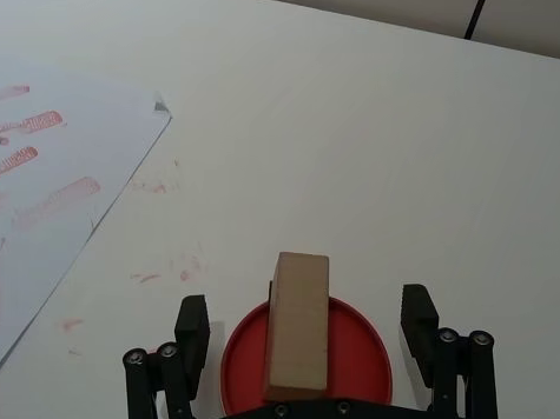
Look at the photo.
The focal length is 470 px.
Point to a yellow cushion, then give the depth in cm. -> This image doesn't seem to have a yellow cushion in it.
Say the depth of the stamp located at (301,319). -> The depth is 17 cm.
